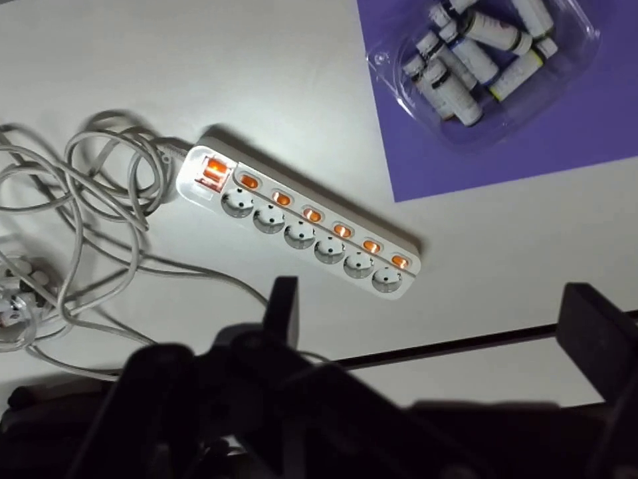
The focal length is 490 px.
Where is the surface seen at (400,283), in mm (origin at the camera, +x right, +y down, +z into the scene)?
(105, 57, 622)

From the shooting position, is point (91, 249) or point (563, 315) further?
point (91, 249)

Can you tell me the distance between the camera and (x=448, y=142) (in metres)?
0.56

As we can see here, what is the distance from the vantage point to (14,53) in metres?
0.56

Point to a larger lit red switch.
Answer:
[216,171]

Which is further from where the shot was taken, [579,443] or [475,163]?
[475,163]

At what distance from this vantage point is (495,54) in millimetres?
511

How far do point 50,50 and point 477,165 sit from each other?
0.50 metres

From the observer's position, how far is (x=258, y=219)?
1.986 ft

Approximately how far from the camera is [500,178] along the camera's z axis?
22.99 inches

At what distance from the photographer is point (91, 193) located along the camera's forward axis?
2.067 feet

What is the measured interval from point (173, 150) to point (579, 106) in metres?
0.47

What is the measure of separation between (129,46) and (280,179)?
0.22m

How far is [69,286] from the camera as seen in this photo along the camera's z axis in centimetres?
70.4

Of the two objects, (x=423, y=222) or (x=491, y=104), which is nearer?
(x=491, y=104)

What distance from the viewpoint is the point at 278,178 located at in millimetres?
580

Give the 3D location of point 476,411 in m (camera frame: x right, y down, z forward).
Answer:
(0.031, 0.034, 0.095)

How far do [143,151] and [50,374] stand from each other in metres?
0.44
